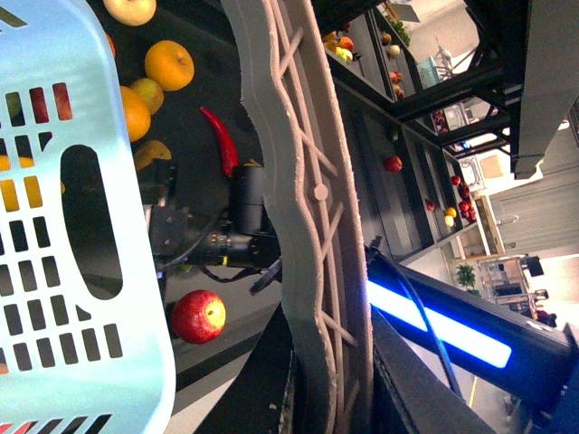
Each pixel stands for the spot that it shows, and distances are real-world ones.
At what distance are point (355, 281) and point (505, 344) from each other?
23.0 cm

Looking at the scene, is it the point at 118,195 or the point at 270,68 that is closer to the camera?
the point at 270,68

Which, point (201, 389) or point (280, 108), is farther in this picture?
point (201, 389)

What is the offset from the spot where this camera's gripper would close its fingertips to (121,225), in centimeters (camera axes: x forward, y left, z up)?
(14.0, 12.1, 1.8)

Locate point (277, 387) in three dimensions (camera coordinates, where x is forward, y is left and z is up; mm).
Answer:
(61, 2, -28)

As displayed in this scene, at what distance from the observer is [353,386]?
0.070m

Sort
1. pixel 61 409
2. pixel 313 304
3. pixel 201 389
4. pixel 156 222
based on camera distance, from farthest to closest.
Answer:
pixel 201 389, pixel 156 222, pixel 61 409, pixel 313 304

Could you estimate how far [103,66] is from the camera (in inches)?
9.37

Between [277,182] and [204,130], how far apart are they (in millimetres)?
678

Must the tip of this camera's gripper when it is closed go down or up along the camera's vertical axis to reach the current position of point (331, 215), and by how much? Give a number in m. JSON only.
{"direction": "up", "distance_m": 0.022}

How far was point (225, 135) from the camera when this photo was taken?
72.7 cm

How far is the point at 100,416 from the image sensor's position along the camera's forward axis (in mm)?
236

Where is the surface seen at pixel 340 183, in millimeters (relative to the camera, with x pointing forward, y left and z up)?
(74, -11, 8)

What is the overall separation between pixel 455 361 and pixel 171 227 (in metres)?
0.257

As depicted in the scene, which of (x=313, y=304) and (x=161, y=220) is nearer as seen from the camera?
(x=313, y=304)

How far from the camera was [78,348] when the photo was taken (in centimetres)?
25.1

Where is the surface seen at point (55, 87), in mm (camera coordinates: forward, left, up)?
(243, 159, 91)

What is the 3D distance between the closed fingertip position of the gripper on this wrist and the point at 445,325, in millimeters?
204

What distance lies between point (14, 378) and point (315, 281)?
28.9 centimetres

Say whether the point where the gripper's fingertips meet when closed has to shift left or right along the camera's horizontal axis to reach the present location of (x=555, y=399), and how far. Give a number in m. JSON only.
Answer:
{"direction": "right", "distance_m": 0.163}

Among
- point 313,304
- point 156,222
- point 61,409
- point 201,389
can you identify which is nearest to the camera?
point 313,304

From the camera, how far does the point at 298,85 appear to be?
73 mm

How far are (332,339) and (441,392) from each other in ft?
0.068

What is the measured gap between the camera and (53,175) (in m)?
0.251

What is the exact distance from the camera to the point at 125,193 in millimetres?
242

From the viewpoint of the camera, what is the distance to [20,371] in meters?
0.252

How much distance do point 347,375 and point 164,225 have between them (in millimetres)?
279
